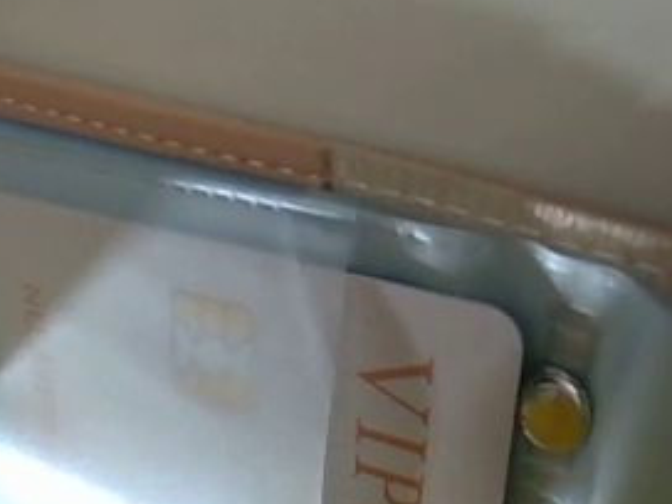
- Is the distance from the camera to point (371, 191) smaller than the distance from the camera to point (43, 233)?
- Yes.
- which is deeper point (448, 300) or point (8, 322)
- Point (8, 322), by depth.
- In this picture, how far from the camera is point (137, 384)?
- Point (137, 384) sits about 9.9 centimetres away.
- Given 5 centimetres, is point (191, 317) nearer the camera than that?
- No.
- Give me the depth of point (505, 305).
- Around 7.5 centimetres.
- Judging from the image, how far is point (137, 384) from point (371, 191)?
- 3.7 centimetres or so.
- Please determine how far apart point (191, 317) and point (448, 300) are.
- 2.8 centimetres or so.
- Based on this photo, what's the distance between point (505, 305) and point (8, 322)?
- Looks like 6.0 centimetres.
